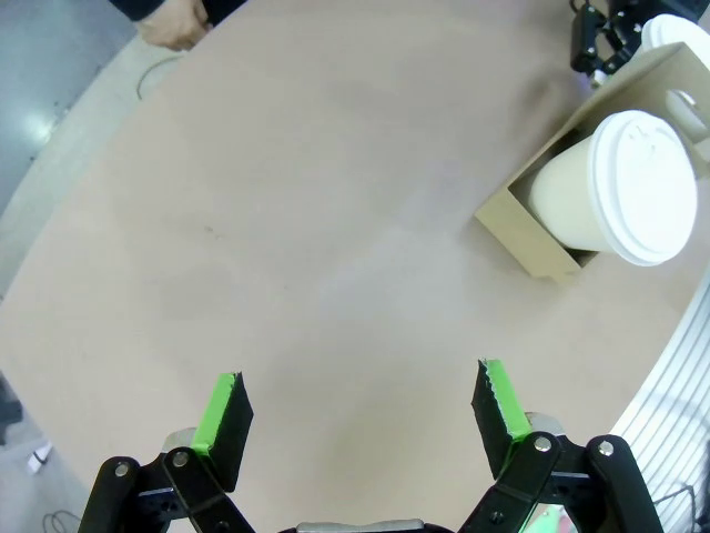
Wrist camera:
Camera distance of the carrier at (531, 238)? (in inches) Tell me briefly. About 11.6 inches from the camera.
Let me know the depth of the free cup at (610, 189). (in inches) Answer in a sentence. Its depth is about 7.2 inches.
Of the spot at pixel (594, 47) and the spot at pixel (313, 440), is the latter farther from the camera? Yes.
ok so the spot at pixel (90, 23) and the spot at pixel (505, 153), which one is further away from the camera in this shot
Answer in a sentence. The spot at pixel (90, 23) sits farther back.
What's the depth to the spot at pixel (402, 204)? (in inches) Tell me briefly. Around 14.1 inches.
